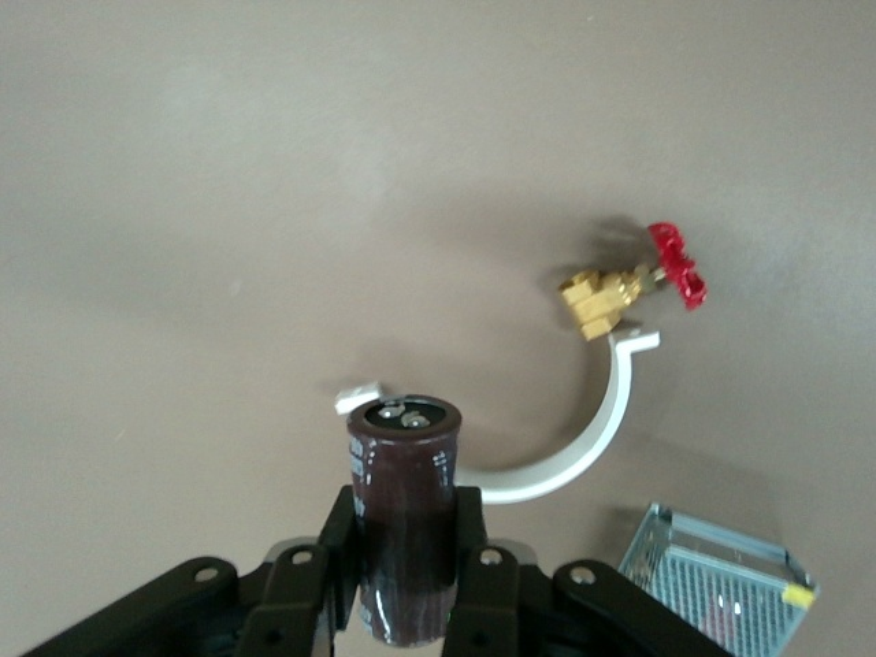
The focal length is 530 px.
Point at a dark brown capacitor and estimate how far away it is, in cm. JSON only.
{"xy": [398, 507], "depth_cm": 12.9}
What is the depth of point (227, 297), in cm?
34.0
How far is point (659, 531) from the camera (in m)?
0.343
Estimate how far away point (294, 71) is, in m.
0.303
